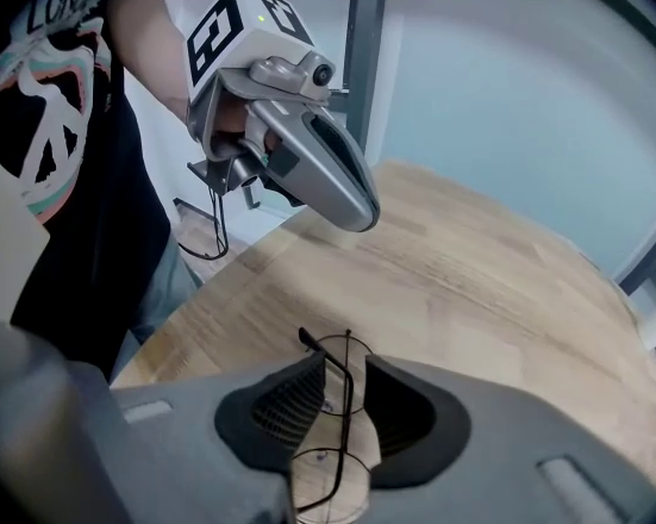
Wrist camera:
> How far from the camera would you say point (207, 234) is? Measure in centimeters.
151.3 centimeters.
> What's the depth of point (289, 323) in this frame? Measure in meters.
0.134 meters.
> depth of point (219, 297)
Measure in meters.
0.148 meters.
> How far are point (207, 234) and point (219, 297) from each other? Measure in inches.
68.0 inches.
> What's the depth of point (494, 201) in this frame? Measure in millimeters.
342 millimeters.
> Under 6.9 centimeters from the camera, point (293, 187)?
No.
